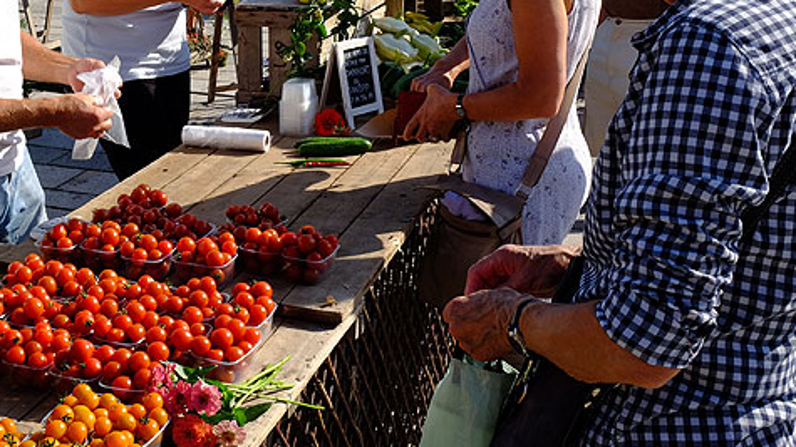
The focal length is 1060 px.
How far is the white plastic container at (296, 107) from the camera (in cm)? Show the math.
Opposite edges: (298, 77), (298, 138)
True size ≈ 23.1 cm
Apparent size = 138 − 77 = 61 px
Depth = focal length × true size ÷ apparent size = 1060 × 23.1 ÷ 61 = 401.4 cm
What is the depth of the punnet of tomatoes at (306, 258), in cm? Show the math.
Opposite edges: (280, 254), (336, 254)
True size ≈ 14.5 cm
Apparent size = 336 − 280 = 56 px
Depth = focal length × true size ÷ apparent size = 1060 × 14.5 ÷ 56 = 274.5 cm
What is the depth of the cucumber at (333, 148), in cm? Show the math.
Opposite edges: (295, 147), (372, 146)
True size ≈ 27.1 cm
Apparent size = √((372 − 295)² + (147 − 146)²) = 77 px
Depth = focal length × true size ÷ apparent size = 1060 × 27.1 ÷ 77 = 373.1 cm
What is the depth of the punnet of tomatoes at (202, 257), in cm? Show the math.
Opposite edges: (173, 257), (237, 257)
True size ≈ 16.1 cm
Apparent size = 237 − 173 = 64 px
Depth = focal length × true size ÷ apparent size = 1060 × 16.1 ÷ 64 = 266.7 cm
